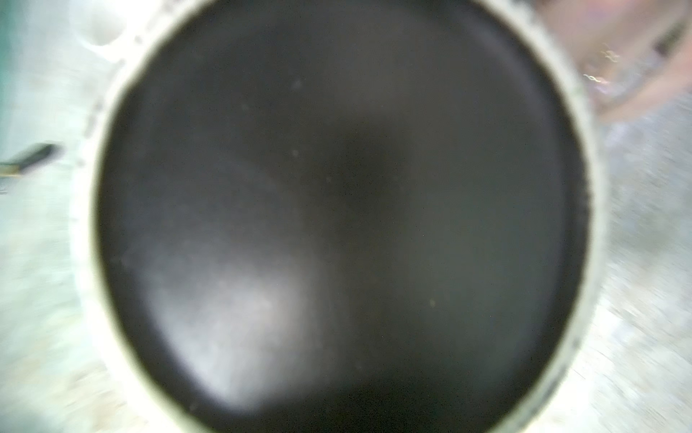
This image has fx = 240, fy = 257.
<question>What's the depth to the spot at (75, 339) (inches)?</question>
<answer>12.3 inches.</answer>
<question>farther from camera: the spot at (617, 215) or the spot at (122, 411)?</question>
<answer>The spot at (122, 411).</answer>
<question>Compute the depth of the spot at (584, 381) in camera coordinates. (Unit: inches)</question>
<answer>6.8 inches.</answer>
<question>What's the depth of the spot at (70, 345) in this frame (inches)?</question>
<answer>12.4 inches.</answer>
<question>From this vantage point, how far off is the spot at (119, 396) (inches)?</question>
<answer>11.2 inches.</answer>
<question>From the spot at (75, 339), how far is the spot at (119, 396) (inches)?</question>
<answer>4.0 inches.</answer>
<question>Estimate the camera's range to the spot at (355, 386). (Unit: inches)</question>
<answer>2.9 inches.</answer>
